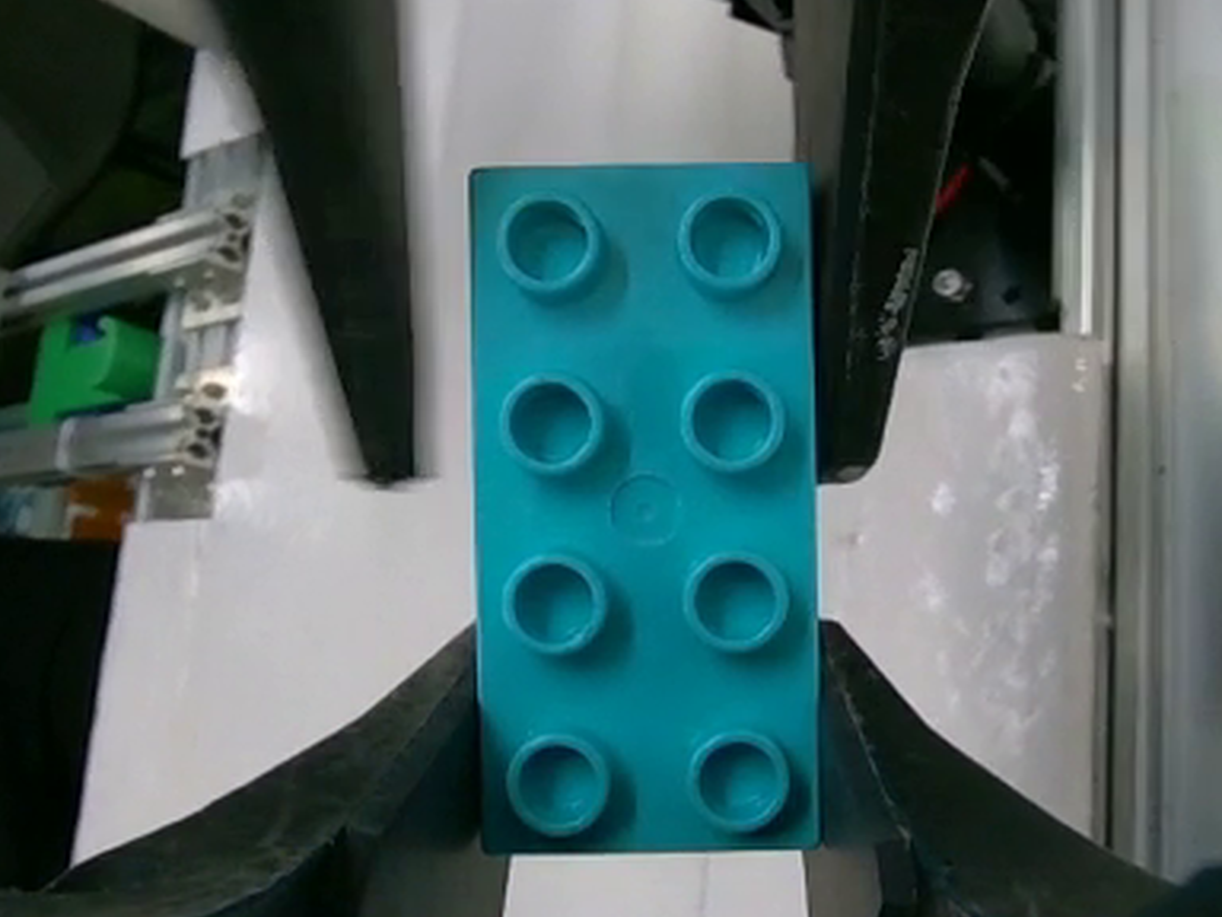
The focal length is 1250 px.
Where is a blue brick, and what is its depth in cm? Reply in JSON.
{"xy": [641, 348], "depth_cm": 11.2}
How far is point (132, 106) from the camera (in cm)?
175.1
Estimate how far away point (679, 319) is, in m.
0.11
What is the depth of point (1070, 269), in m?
0.43
